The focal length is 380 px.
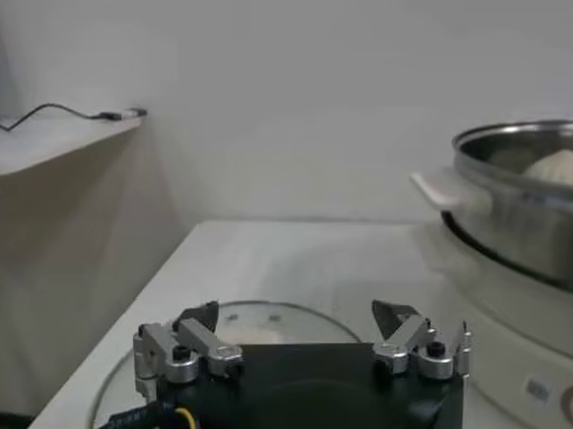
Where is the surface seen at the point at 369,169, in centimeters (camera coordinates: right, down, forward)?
(15.0, -8.1, 70.2)

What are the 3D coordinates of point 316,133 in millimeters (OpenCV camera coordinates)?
(54, -145, 691)

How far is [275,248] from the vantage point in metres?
0.653

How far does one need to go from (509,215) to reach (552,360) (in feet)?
0.373

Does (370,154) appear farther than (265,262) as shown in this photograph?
Yes

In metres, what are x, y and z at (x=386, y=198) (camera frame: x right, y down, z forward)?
(0.186, -0.029, 0.718)

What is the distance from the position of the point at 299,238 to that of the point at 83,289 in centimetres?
56.9

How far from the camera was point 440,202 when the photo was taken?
31.2cm

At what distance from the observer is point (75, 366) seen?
3.330ft

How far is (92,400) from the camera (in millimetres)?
376

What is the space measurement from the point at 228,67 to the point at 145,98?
0.173 m

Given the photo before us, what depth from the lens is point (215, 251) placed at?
2.142 ft

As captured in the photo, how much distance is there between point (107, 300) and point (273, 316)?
1.988 feet

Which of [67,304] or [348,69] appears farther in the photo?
[67,304]

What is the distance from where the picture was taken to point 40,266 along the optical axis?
2.921 feet

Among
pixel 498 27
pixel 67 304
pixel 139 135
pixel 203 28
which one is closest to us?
pixel 498 27

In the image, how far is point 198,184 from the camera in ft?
2.497

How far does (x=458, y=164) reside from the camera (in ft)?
1.132

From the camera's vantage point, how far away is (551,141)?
0.440 metres

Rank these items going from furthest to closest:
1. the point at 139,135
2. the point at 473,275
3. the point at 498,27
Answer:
1. the point at 139,135
2. the point at 498,27
3. the point at 473,275

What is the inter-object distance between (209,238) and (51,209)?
0.400 m

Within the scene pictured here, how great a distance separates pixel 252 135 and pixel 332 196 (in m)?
0.187
